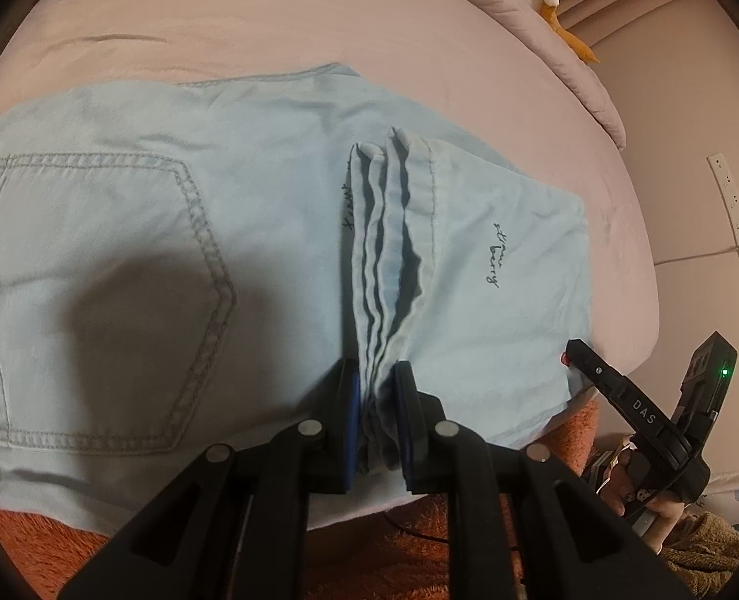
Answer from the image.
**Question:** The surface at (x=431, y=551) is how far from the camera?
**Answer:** Approximately 217 millimetres.

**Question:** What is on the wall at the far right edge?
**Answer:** It is a white power outlet strip.

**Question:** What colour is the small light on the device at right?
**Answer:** Green

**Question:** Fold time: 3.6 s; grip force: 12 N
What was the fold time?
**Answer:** 3.6 s

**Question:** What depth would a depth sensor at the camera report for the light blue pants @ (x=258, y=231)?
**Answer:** Approximately 98 millimetres.

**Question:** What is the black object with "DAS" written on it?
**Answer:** A hand-held gripper device

